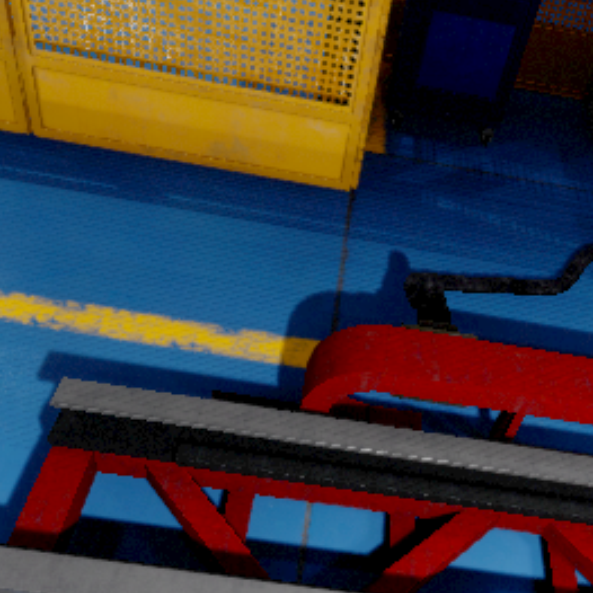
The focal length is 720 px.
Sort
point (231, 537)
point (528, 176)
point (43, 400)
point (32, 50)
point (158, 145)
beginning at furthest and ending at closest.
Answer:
point (528, 176) > point (158, 145) > point (32, 50) > point (43, 400) > point (231, 537)

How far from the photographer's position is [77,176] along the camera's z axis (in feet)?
14.6

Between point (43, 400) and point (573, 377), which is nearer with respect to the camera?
point (573, 377)

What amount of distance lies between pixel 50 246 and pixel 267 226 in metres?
1.17

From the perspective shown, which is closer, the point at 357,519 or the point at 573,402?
the point at 573,402

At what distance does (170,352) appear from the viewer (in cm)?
347

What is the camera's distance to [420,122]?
5.42 meters

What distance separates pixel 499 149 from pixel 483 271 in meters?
1.49

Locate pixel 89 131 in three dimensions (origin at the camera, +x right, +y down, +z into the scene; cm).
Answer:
(-125, -99, 466)

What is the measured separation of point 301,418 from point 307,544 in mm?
505

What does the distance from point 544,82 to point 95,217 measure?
3959mm

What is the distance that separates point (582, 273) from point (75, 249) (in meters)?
2.91

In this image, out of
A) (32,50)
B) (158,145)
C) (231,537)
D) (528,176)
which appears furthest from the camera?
(528,176)

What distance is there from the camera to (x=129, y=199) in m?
4.33

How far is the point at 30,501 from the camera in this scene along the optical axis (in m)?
2.59

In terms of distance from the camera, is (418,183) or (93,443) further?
(418,183)

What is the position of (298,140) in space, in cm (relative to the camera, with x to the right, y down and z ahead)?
(3, -93, 449)

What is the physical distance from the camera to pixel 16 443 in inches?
119

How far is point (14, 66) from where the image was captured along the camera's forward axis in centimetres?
442

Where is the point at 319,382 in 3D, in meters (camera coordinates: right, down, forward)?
(0.10, 0.34, 2.77)

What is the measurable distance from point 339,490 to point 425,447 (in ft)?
1.23

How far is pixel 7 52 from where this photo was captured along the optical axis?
4.37m

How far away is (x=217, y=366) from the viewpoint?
343 cm
